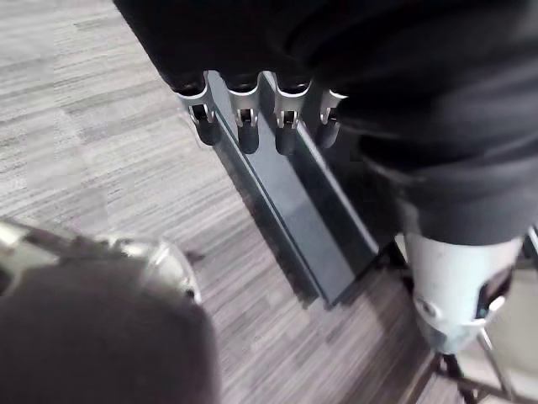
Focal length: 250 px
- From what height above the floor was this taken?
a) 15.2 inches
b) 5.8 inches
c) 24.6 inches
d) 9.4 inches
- c
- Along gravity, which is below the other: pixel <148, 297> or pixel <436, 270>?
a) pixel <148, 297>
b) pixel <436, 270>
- a
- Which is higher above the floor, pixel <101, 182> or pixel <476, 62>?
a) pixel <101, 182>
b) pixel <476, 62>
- b
